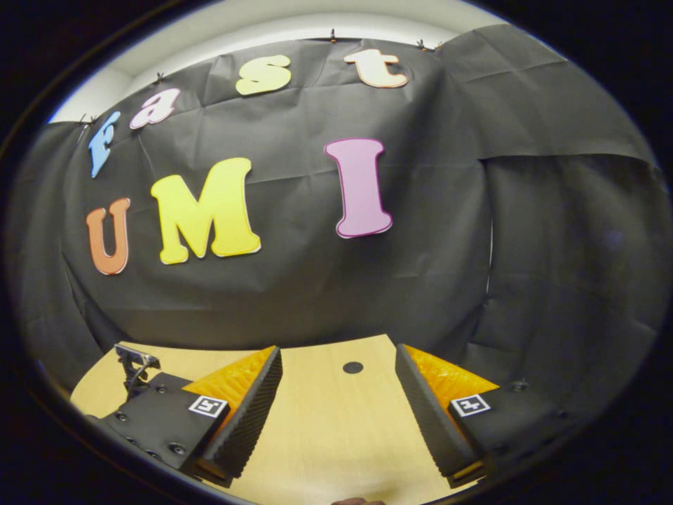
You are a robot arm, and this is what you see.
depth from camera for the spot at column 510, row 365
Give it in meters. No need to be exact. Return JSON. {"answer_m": 0.58}
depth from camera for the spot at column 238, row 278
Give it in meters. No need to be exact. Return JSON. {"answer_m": 0.60}
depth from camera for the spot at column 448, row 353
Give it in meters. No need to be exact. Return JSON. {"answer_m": 0.76}
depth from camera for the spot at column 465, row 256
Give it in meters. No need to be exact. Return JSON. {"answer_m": 0.69}
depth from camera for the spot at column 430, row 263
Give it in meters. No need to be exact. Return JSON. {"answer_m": 0.70}
